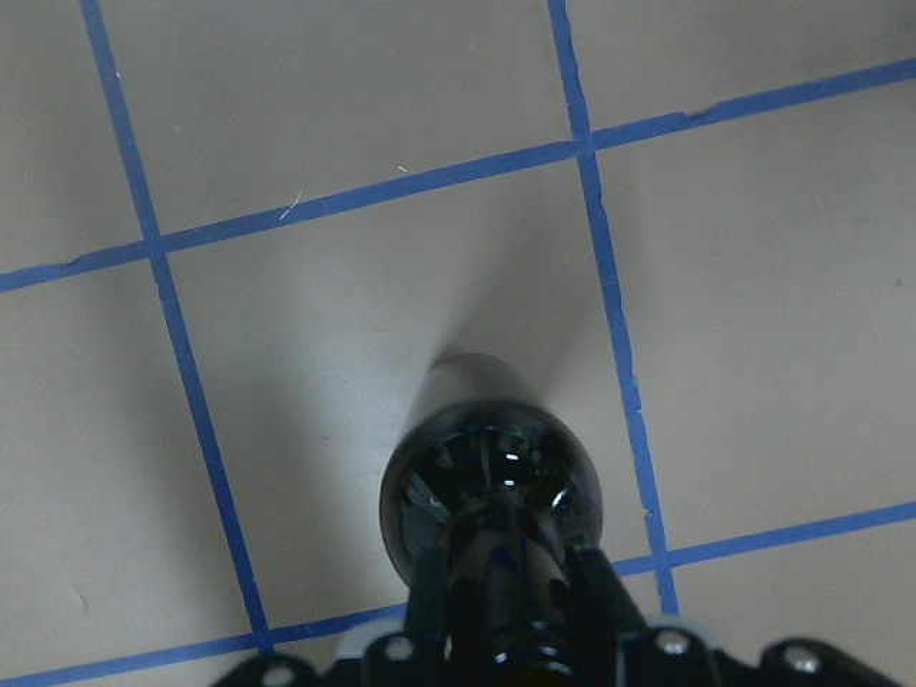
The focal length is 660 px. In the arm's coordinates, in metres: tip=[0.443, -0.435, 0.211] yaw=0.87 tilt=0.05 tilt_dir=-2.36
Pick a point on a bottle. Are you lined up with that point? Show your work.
Bottle: pixel (494, 503)
Going straight down, the gripper lands at: (511, 588)
Gap right in the image ≈ -0.004 m
Gap up in the image ≈ 0.008 m
Image right, in the arm's axes = (cos(yaw), sin(yaw)) = (cos(0.87), sin(0.87)) = (0.645, 0.764)
Image up, in the arm's axes = (-sin(yaw), cos(yaw)) = (-0.764, 0.645)
Move = gap right * image right + gap up * image up = -0.004 * (0.645, 0.764) + 0.008 * (-0.764, 0.645) = (-0.009, 0.002) m
New position = tip + move = (0.443, -0.435) + (-0.009, 0.002) = (0.434, -0.433) m
Distance to move = sqrt((-0.009)^2 + 0.002^2) = 0.009 m
Lined up (within 0.02 m)? 0.009 < 0.02, so yes
